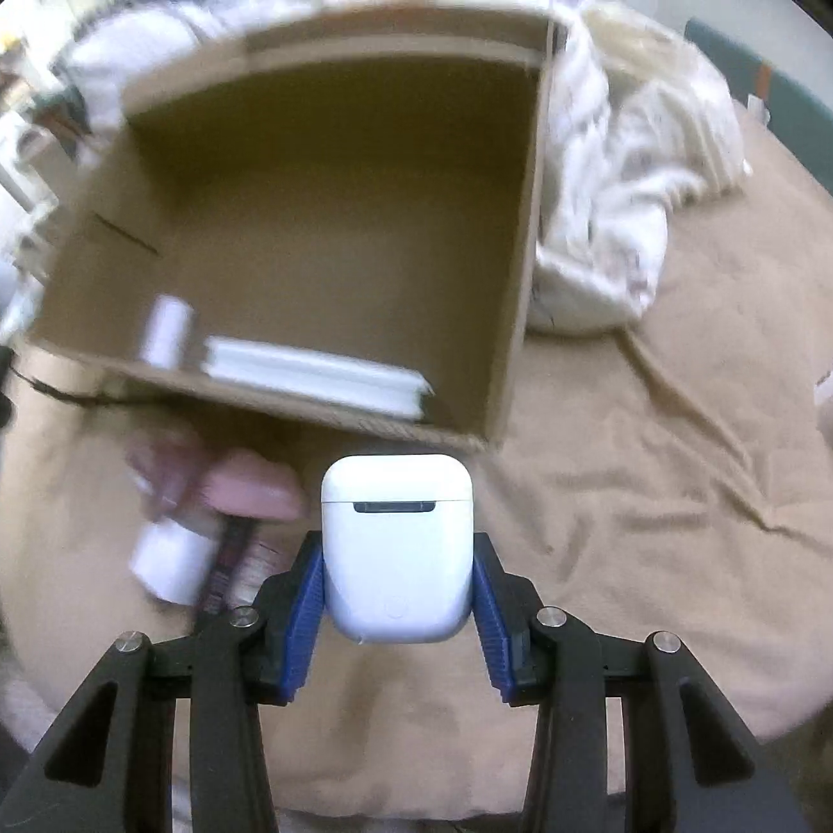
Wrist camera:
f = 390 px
is a 1 in opening between the fingers too small for the white earbud case located at (397, 519)?
Yes

depth relative to the camera, the box located at (333, 183) vs the white earbud case located at (397, 519): farther or closer?
farther

Image question: is the box located at (333, 183) up or down from the white earbud case located at (397, 519)?
up

